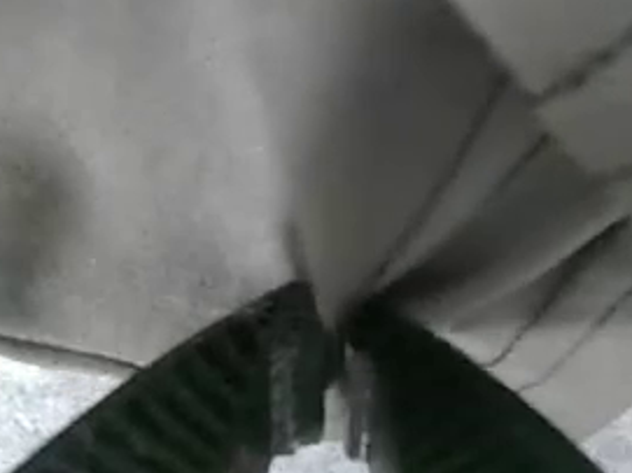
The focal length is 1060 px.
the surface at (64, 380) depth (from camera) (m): 0.182
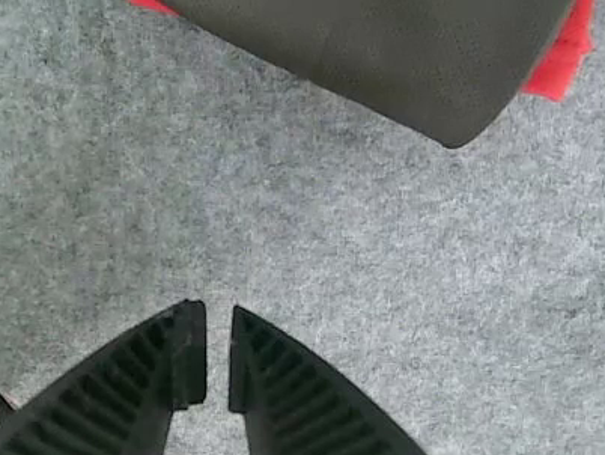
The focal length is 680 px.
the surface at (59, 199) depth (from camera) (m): 0.232
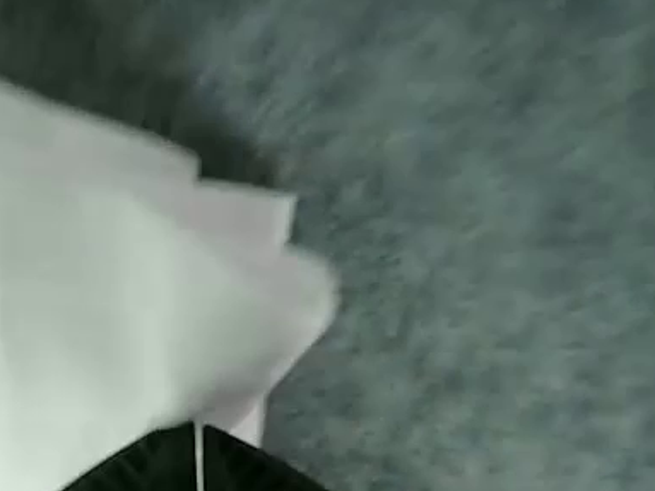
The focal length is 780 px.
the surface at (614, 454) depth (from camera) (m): 0.166
